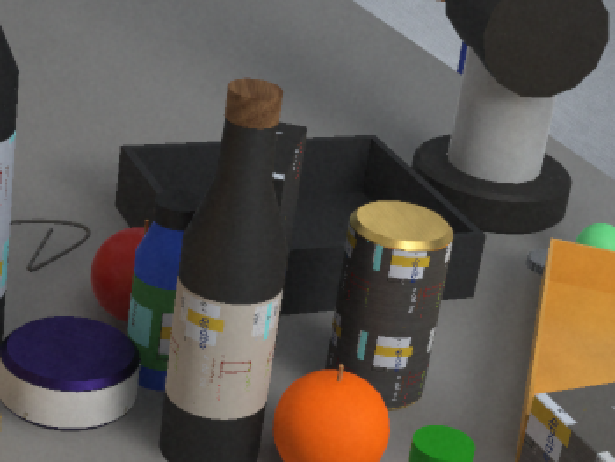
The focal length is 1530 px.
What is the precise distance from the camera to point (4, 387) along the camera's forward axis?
0.92m

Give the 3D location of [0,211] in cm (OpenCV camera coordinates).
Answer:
(-18.7, -1.2, 93.6)

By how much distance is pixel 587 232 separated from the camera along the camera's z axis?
1.20m

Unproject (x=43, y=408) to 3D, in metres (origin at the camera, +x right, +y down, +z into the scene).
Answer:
(-0.156, 0.105, 0.905)

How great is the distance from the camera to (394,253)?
93.1 centimetres

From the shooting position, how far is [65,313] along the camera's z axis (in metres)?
1.04

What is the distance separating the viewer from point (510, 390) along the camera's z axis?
40.53 inches

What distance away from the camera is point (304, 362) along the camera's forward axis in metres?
1.03

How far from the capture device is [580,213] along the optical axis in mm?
1316

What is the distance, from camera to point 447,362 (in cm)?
105.2

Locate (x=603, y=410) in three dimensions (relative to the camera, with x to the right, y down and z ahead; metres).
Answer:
(0.169, 0.102, 0.877)

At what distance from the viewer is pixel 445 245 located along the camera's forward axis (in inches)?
37.11
